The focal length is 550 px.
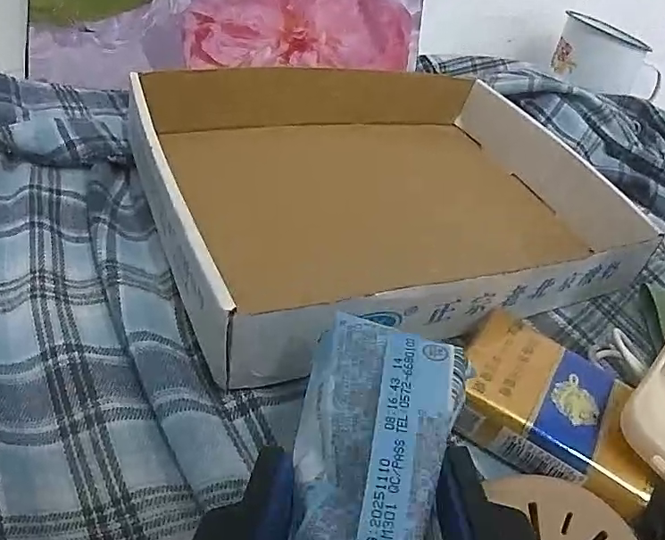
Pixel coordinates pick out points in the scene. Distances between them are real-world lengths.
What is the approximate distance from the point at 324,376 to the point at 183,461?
0.06 m

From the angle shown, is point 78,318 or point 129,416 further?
point 78,318

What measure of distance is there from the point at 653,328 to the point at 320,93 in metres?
0.24

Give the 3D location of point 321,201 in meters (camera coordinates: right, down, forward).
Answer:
(-0.006, -0.035, 0.277)

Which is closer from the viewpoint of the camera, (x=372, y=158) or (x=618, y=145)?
(x=372, y=158)

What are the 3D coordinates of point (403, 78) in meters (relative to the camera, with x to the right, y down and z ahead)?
(0.045, -0.127, 0.346)

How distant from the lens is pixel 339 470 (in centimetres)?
10.4

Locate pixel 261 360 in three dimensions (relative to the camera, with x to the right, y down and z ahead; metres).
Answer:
(-0.023, 0.028, 0.172)

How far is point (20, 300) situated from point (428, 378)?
0.16m

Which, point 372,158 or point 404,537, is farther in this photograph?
point 372,158

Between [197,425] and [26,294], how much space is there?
95 millimetres

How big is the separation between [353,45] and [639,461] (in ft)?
1.14

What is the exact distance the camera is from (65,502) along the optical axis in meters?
0.14

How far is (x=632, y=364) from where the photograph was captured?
203mm

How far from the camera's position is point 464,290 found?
0.638 feet

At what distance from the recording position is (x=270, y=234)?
0.25m

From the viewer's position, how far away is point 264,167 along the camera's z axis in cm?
29.0

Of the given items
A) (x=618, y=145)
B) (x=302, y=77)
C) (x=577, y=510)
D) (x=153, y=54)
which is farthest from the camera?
(x=618, y=145)

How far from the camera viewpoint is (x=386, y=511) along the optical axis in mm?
97

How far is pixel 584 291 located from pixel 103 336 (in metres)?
0.22

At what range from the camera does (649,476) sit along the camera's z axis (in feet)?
0.53

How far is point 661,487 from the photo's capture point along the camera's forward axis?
0.15 meters

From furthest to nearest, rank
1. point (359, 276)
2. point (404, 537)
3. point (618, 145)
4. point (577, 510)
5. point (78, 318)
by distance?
1. point (618, 145)
2. point (359, 276)
3. point (78, 318)
4. point (577, 510)
5. point (404, 537)
